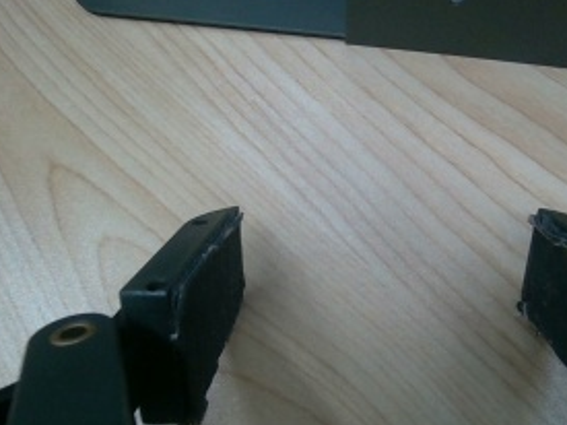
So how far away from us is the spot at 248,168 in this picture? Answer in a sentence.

Seen from the camera, the spot at 248,168 lies at a depth of 0.126 metres.

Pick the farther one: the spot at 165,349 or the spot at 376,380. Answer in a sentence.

Of the spot at 165,349 and the spot at 376,380, the one sitting further away is the spot at 376,380.

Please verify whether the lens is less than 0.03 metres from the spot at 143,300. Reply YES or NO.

NO

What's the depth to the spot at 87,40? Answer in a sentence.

The spot at 87,40 has a depth from the camera of 0.161 metres.

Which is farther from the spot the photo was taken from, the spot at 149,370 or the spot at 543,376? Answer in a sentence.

Comparing the spot at 543,376 and the spot at 149,370, the more distant object is the spot at 543,376.

